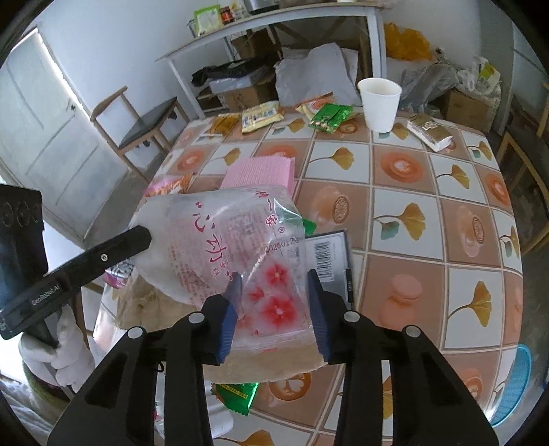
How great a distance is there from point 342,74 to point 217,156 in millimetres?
1182

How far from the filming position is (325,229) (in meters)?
0.242

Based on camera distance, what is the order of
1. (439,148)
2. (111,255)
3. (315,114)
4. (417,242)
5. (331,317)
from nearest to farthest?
(331,317)
(111,255)
(417,242)
(439,148)
(315,114)

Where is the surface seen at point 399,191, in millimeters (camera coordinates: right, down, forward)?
(169, -47, 241)

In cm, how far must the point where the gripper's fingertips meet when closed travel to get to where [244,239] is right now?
3.4

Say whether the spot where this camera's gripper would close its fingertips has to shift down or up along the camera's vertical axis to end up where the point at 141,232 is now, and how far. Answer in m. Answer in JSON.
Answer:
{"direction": "up", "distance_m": 0.033}

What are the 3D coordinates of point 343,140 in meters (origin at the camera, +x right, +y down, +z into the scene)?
(0.121, -0.147, 0.323)

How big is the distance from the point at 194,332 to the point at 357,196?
24.6 cm

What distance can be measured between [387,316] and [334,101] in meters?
0.391

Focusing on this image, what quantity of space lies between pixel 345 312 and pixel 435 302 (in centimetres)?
16.4

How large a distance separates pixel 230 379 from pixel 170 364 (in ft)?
0.238

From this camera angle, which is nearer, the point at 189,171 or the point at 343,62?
the point at 189,171

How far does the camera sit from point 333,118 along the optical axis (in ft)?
1.037

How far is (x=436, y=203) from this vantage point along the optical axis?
21.6 centimetres

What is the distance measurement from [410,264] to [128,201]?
1733 millimetres

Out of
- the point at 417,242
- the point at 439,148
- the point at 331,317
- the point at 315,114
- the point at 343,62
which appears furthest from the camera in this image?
the point at 343,62

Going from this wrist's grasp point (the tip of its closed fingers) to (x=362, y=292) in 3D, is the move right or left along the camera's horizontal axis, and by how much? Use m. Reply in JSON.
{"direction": "right", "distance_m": 0.090}

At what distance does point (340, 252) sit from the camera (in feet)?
0.473

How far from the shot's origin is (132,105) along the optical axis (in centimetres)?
111.6

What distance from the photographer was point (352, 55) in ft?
2.990

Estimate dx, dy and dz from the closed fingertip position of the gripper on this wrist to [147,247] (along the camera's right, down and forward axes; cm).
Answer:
(-9.5, -2.1, 1.0)

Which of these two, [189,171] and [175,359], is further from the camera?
[189,171]

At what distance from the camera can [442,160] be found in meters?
0.248

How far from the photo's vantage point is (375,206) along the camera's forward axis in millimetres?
240

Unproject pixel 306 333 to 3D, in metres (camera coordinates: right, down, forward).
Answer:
(0.019, 0.061, 0.108)

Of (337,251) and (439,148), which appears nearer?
(337,251)

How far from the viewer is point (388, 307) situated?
0.575 feet
